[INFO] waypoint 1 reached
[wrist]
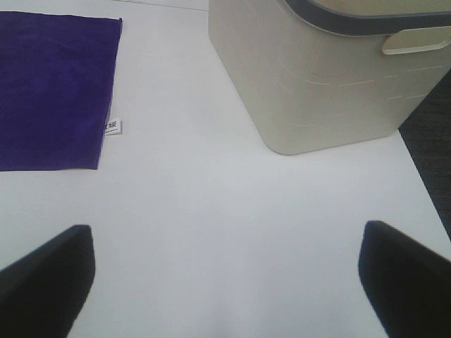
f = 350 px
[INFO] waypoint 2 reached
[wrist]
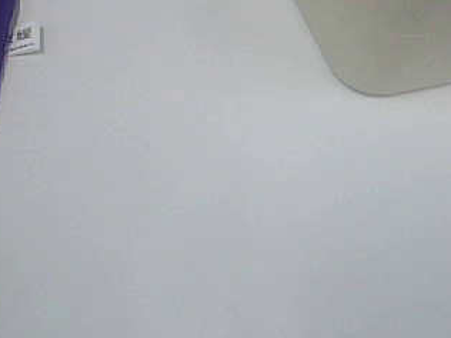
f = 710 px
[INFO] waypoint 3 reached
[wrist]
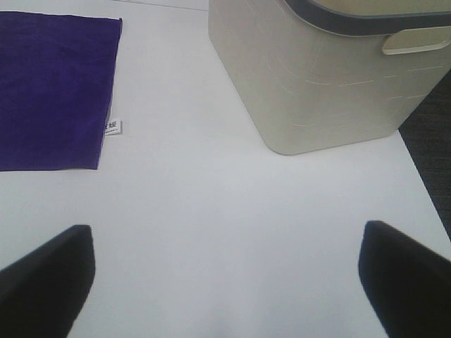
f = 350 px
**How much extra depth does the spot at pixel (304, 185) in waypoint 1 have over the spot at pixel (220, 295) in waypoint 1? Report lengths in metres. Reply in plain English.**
It's 0.104 meters deeper.

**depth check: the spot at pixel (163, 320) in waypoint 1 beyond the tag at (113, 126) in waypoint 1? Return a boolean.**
False

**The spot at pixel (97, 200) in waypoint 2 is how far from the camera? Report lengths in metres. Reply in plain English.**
0.393 meters.

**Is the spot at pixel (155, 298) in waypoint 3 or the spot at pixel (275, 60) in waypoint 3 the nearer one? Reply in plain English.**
The spot at pixel (155, 298) in waypoint 3 is the nearer one.

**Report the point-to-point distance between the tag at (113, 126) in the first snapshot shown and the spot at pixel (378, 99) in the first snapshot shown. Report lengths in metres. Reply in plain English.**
~0.325 meters

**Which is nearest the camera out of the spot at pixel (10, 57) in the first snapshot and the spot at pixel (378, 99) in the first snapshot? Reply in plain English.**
The spot at pixel (378, 99) in the first snapshot sits closer.

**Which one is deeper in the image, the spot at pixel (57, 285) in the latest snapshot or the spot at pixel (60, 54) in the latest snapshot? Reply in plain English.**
The spot at pixel (60, 54) in the latest snapshot is further.

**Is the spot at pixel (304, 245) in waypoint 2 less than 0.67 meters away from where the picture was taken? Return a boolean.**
True

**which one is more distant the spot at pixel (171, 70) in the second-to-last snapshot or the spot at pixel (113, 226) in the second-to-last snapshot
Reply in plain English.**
That would be the spot at pixel (171, 70) in the second-to-last snapshot.

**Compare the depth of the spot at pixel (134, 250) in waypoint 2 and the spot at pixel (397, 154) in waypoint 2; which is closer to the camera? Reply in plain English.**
The spot at pixel (134, 250) in waypoint 2 is nearer the lens.

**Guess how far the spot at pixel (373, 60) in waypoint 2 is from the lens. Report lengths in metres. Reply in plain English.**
About 0.421 meters.

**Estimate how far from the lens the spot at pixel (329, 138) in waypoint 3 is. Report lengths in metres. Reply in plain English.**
The camera is 0.452 meters from the spot at pixel (329, 138) in waypoint 3.

